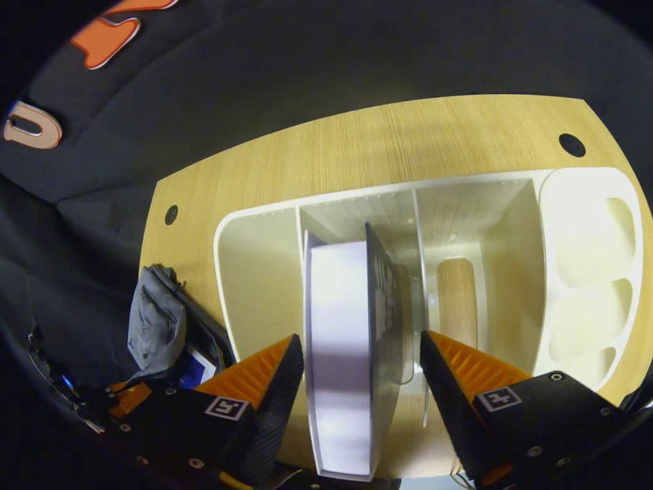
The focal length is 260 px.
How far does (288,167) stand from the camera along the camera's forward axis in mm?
433

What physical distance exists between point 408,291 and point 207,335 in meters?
0.344

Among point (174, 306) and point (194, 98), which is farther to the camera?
point (174, 306)

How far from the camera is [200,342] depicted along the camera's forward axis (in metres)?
0.392

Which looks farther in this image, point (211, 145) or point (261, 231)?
point (211, 145)

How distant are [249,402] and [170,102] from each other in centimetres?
48.0

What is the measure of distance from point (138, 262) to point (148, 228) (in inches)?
5.27

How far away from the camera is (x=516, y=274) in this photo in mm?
168

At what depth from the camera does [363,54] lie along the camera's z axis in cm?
25.5

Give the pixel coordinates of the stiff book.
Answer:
(348, 358)

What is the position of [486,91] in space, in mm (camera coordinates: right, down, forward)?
(278, -311, 301)

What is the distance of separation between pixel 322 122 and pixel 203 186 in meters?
0.317

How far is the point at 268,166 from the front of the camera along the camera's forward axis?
1.490 ft

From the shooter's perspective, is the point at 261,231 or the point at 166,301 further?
the point at 166,301

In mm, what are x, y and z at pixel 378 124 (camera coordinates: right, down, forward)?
(86, -235, 382)

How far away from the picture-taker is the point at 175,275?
499mm

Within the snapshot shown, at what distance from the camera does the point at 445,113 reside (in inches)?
13.25

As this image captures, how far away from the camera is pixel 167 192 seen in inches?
23.94
